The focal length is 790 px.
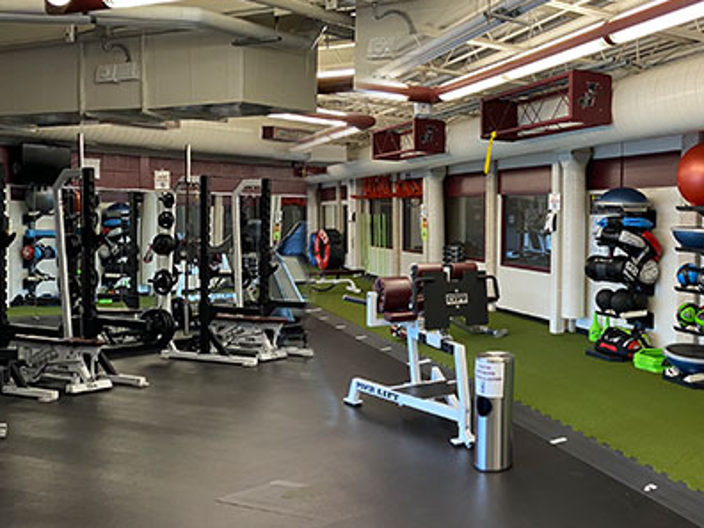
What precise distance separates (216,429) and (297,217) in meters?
14.2

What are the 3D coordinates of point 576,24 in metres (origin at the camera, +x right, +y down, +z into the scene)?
(1.51, -1.66, 5.79)

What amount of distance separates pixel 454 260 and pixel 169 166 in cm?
468

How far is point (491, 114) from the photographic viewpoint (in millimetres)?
8965

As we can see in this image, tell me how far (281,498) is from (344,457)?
2.74 ft

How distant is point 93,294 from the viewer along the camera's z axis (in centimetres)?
727

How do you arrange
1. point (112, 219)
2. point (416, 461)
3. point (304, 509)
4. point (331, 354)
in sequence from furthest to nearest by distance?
point (112, 219), point (331, 354), point (416, 461), point (304, 509)

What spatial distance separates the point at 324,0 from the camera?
16.8ft

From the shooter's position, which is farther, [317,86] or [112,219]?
[112,219]

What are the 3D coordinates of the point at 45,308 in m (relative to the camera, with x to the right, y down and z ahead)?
(-4.72, 0.69, 11.56)

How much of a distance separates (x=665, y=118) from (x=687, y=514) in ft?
11.8

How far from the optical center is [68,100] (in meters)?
6.05

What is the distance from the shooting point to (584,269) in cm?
998

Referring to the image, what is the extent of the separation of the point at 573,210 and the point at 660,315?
1791 millimetres

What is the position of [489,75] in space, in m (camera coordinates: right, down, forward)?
(1.01, -1.43, 6.24)

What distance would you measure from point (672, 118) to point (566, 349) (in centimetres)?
315

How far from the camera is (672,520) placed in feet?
13.9

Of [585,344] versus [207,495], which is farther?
[585,344]

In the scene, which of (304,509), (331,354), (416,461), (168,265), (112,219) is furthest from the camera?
(112,219)

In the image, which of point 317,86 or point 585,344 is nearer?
point 317,86

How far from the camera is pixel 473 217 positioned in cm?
1479

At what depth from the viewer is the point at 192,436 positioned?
5.37 metres

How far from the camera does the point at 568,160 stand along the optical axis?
9.93m
